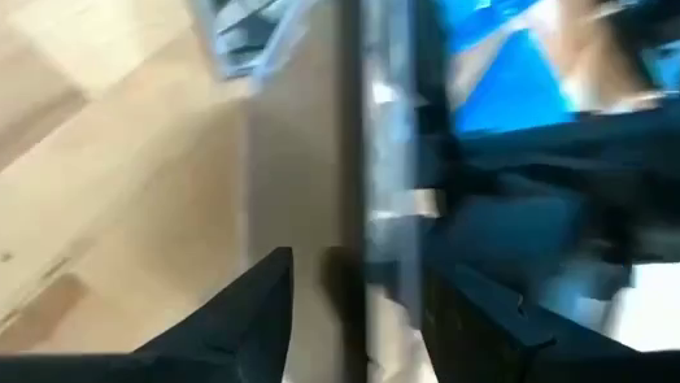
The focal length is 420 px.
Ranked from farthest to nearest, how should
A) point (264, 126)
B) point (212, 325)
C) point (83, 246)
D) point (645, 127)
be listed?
point (264, 126), point (83, 246), point (645, 127), point (212, 325)

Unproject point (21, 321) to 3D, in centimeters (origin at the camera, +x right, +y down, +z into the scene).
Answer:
(-11.6, 4.7, 14.4)

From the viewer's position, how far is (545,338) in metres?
0.062

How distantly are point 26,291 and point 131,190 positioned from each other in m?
0.052

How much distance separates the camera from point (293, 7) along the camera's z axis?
0.212 meters

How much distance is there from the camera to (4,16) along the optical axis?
0.479 feet

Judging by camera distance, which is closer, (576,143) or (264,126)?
(576,143)

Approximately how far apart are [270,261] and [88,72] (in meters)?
0.126

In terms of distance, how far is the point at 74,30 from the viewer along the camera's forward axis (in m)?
0.159

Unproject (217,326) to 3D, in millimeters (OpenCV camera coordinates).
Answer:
(-19, 21, 64)

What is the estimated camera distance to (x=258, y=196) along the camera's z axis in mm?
199

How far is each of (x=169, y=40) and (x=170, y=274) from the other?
0.335 feet

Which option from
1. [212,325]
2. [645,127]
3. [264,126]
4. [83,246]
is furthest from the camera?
[264,126]

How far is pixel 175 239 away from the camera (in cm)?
17.7

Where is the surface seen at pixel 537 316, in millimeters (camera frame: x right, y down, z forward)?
(32, 20, 69)

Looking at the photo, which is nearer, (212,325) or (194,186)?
(212,325)

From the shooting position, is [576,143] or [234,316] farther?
[576,143]

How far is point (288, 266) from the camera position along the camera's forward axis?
94 millimetres

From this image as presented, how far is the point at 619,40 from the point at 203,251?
0.441 m

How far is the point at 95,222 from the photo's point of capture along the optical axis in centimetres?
16.0

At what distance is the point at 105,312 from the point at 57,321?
17mm

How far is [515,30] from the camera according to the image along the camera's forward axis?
0.301m

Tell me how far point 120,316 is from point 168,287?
21mm
